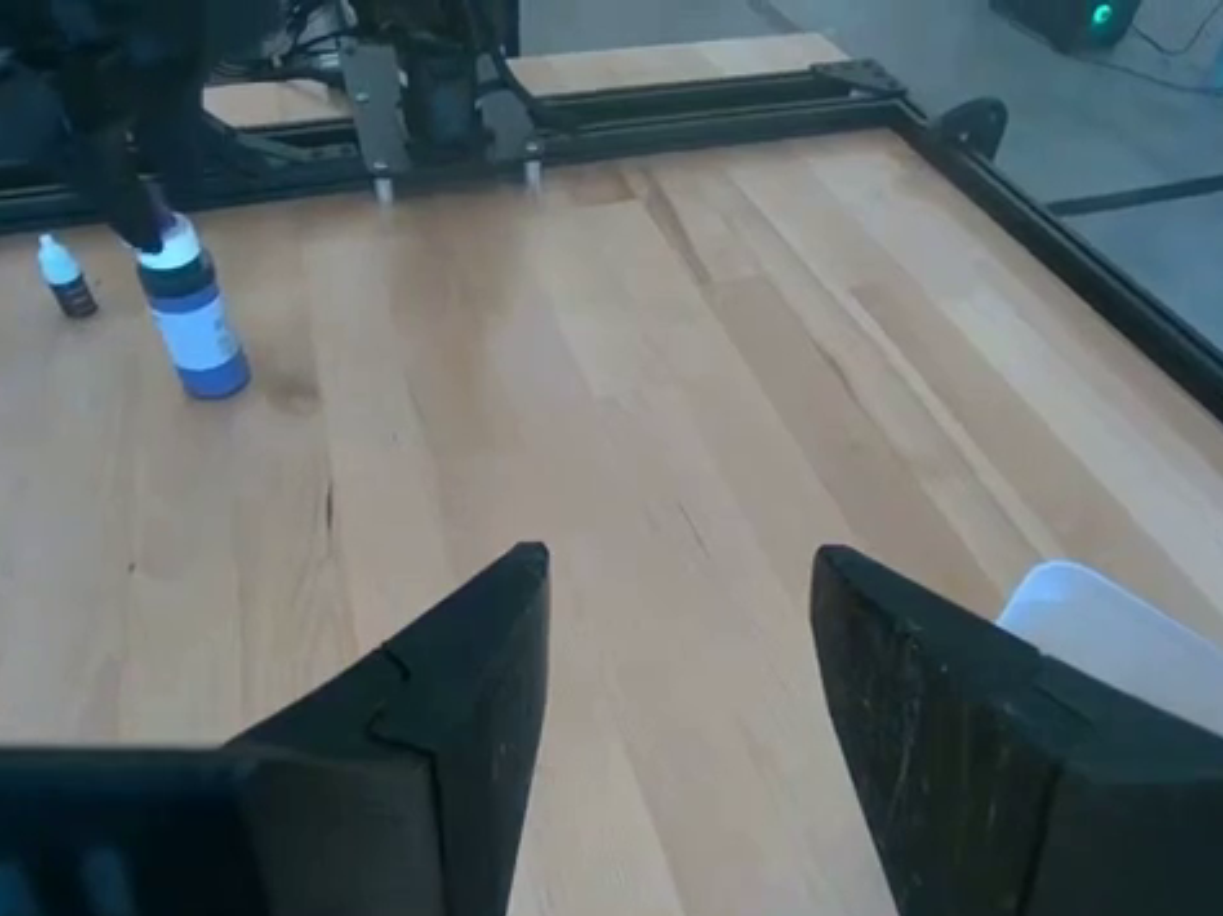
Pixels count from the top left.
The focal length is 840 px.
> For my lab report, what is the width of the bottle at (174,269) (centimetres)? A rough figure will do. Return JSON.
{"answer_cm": 3}
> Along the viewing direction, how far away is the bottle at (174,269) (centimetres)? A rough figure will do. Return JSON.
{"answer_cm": 39}
